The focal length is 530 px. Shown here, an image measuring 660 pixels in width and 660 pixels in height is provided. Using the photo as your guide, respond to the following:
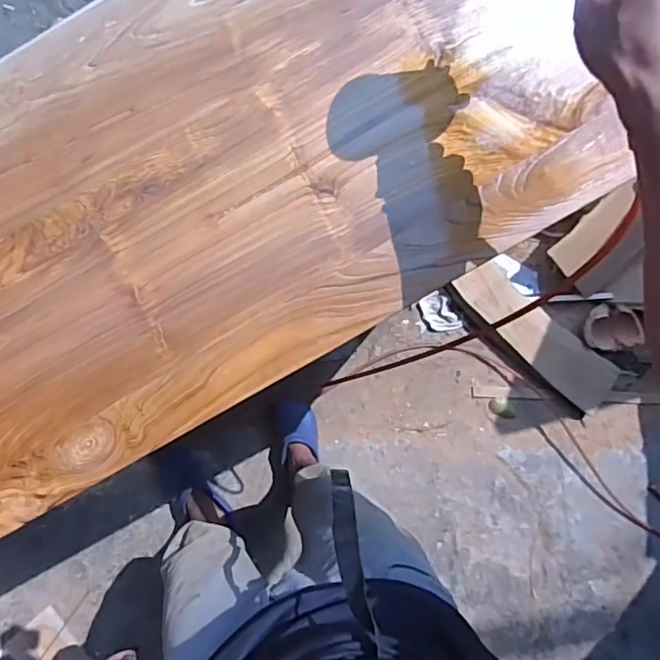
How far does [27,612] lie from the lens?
1.287m

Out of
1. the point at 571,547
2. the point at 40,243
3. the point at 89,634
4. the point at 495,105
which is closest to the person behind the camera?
the point at 40,243

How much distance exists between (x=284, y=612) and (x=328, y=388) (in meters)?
0.927

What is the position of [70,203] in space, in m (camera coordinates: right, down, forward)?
(-0.306, -0.149, 0.578)

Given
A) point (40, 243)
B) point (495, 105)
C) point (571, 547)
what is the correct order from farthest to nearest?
point (571, 547) > point (495, 105) > point (40, 243)

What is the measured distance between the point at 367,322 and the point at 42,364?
0.382m

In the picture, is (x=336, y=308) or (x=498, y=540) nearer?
(x=336, y=308)

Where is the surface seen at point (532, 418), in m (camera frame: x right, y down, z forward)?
(0.502, 0.229, 1.496)

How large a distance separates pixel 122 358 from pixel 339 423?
2.990 feet

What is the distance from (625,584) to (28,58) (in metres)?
1.675

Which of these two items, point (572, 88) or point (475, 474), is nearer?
point (572, 88)

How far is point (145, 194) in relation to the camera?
23.29 inches

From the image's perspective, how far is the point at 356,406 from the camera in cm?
145.4

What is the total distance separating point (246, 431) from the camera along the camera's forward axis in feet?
4.613

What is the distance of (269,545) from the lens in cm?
133.6

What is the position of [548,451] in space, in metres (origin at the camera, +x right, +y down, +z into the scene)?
(0.537, 0.309, 1.486)

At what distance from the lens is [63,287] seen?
578 millimetres

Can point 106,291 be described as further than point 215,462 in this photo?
No

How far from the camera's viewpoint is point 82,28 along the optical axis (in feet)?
1.914

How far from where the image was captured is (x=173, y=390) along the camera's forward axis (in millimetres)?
594

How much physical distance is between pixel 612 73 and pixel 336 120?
270 mm

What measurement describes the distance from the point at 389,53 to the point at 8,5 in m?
1.277

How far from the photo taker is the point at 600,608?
147.8cm
